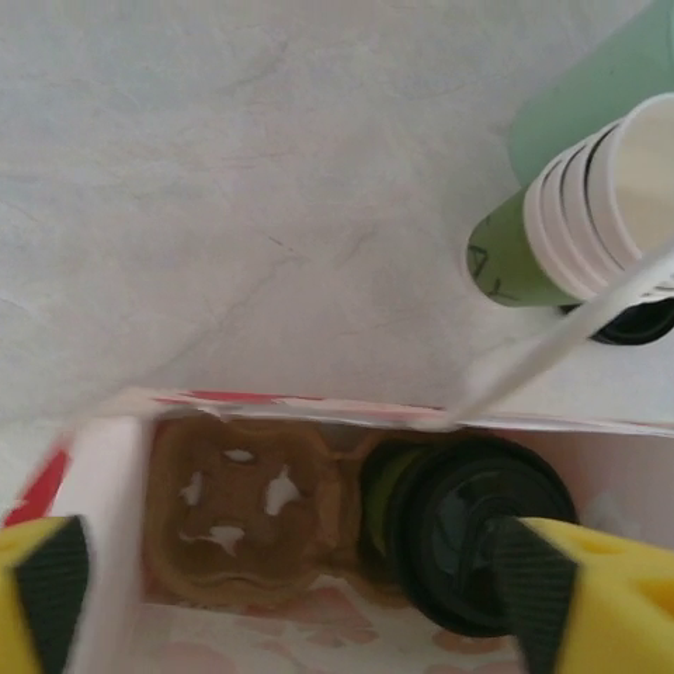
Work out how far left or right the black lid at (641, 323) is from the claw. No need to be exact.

right by 24 centimetres

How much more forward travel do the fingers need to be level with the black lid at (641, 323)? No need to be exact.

28 centimetres

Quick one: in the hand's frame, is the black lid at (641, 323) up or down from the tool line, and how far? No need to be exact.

down by 8 centimetres

